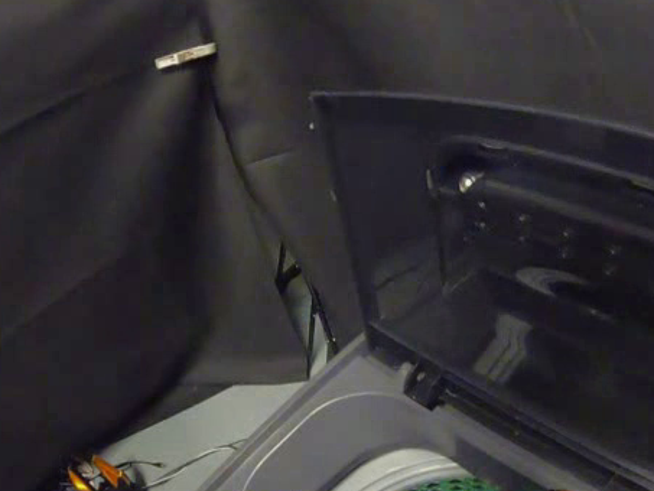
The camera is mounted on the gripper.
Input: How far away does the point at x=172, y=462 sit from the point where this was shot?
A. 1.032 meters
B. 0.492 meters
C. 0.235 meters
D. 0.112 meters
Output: A.
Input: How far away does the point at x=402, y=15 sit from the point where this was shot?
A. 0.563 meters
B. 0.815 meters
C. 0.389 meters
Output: A.
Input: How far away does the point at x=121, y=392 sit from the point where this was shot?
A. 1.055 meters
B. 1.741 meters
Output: A.
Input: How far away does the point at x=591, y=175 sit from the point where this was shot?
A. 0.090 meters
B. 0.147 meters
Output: B.
